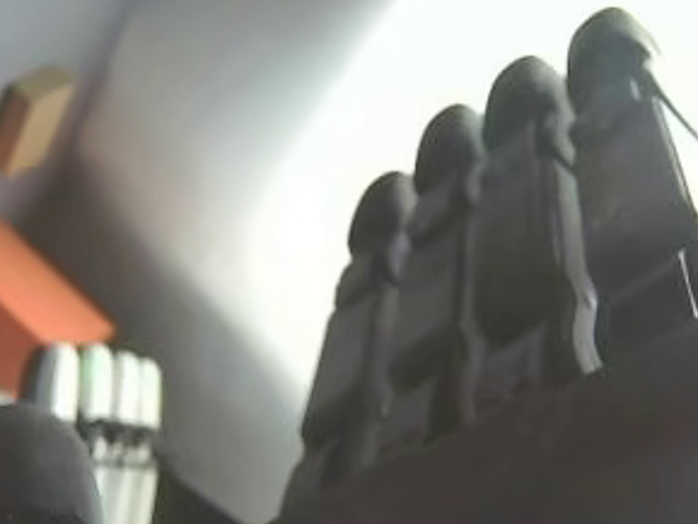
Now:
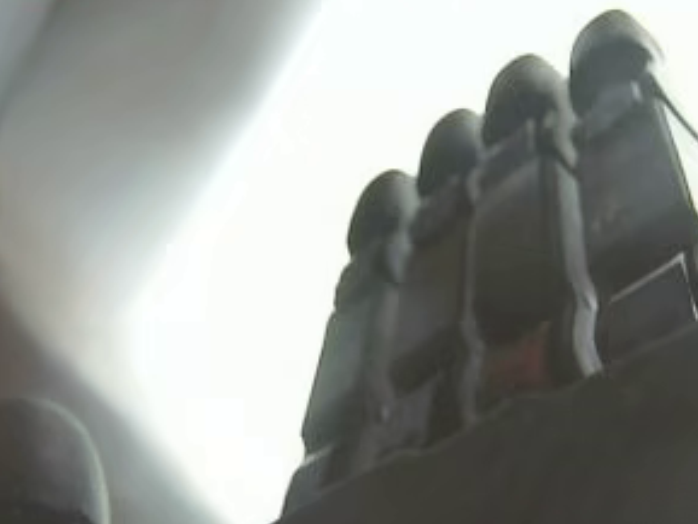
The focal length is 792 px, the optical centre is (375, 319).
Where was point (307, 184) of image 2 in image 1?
[442, 83]
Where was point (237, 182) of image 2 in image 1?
[368, 82]
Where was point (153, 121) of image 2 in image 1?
[283, 19]
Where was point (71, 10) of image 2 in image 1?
out of view
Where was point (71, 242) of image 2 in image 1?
[193, 150]
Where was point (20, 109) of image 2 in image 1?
[147, 9]
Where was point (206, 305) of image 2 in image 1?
[328, 215]
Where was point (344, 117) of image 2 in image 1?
[486, 8]
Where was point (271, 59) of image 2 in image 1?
out of view
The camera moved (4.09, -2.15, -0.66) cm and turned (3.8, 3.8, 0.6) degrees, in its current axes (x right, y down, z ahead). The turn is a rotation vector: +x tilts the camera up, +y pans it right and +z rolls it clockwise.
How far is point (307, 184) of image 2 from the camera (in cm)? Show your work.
Same point in image 1: (442, 83)
Lens distortion: small
Corrected for the turn = (442, 83) rotated by (-3.8, -3.8, -0.6) degrees = (386, 139)
Shift in x = 386 − 307 = 79 px
Pixels from centre = 386 − 375 = 11 px
Depth = (focal length × move right − pixels from centre × move ahead) ÷ shift = (792 × 4.09 − 11 × (-0.66)) ÷ 79 = (3239.28 − (-7.26)) ÷ 79 = 3246.54 ÷ 79 = 41.1 cm
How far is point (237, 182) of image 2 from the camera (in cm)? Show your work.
Same point in image 1: (368, 82)
Lens distortion: small
Corrected for the turn = (368, 82) rotated by (-3.8, -3.8, -0.6) degrees = (314, 138)
Shift in x = 314 − 237 = 77 px
Pixels from centre = 314 − 375 = -61 px
Depth = (focal length × move right − pixels from centre × move ahead) ÷ shift = (792 × 4.09 − (-61) × (-0.66)) ÷ 77 = (3239.28 − 40.26) ÷ 77 = 3199.02 ÷ 77 = 41.5 cm
